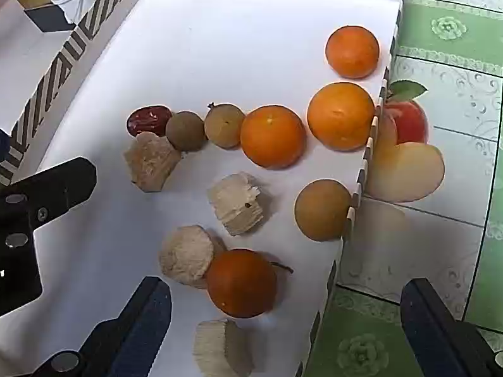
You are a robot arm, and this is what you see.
1. Nudge the orange seen at (x=341, y=112) a little rightward in the picture: are the pale rough chunk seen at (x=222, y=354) and the orange seen at (x=341, y=112) then closer together or further apart?
further apart
2. Suppose a half-photo thumbnail must include the orange seen at (x=341, y=112). Which half, left or right, should it show?
right
3. If the screen darkens row by row starting at the bottom, which of the pale rough chunk or the orange seen at (x=341, y=112) goes dark first?
the pale rough chunk
4. If a strip of tape covers one side edge of the picture far enough to hide the pale rough chunk but not the small tan lumpy fruit seen at (x=321, y=205), which edge is it on: right or left?
left
5. If objects in the photo were listed from top to bottom, which of the small tan lumpy fruit seen at (x=321, y=205) or the orange seen at (x=341, y=112) would come earlier?
the orange
